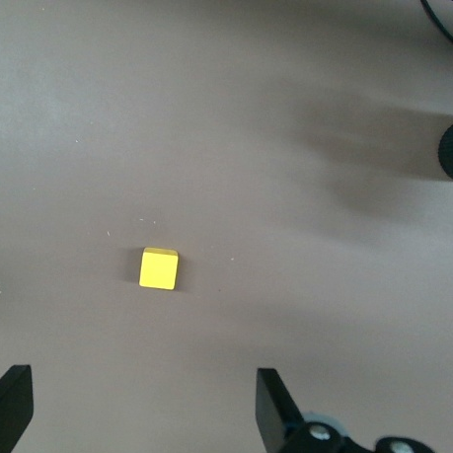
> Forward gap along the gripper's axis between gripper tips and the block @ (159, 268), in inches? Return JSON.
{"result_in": 14.5}
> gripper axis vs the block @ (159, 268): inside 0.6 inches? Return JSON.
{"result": false}
